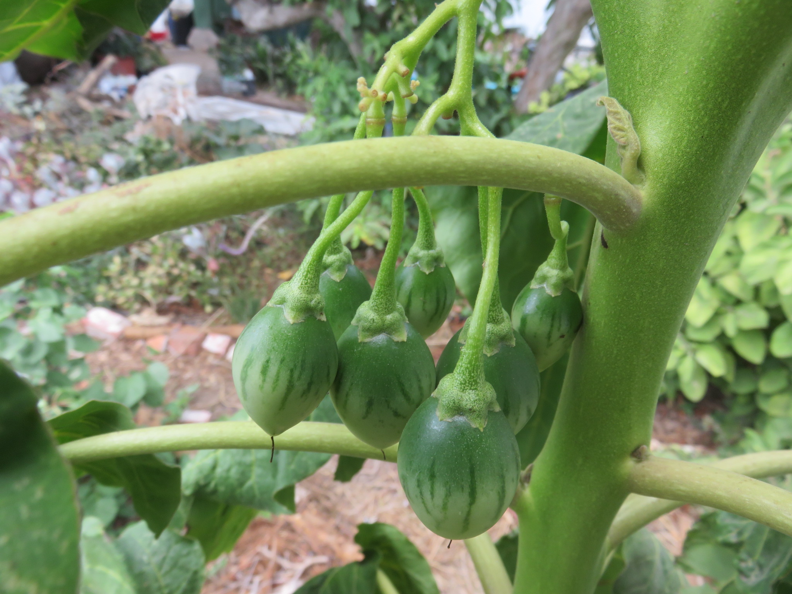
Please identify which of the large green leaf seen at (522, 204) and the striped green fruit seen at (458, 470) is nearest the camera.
The striped green fruit is in front.
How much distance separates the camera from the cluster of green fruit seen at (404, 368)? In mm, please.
About 266 mm from the camera.
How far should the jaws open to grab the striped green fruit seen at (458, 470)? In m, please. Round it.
roughly 0.04 m
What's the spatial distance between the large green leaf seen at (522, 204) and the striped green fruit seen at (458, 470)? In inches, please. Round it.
Straight line: 7 in.
